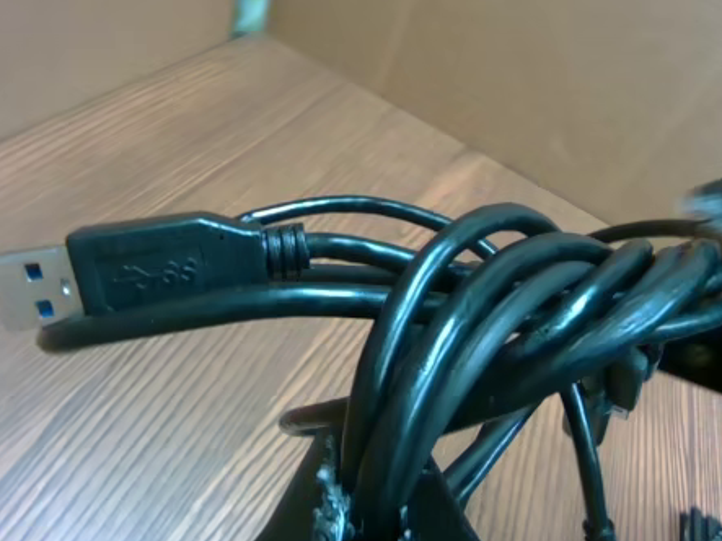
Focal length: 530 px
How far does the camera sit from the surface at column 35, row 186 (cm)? About 51 cm.
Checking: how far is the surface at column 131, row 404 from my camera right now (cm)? Roughly 40 cm.
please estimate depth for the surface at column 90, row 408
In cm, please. It's 39 cm away.
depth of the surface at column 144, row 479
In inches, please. Around 15 in.
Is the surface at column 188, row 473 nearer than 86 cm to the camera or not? yes
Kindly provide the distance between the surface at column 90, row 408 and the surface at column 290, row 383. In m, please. 0.15 m
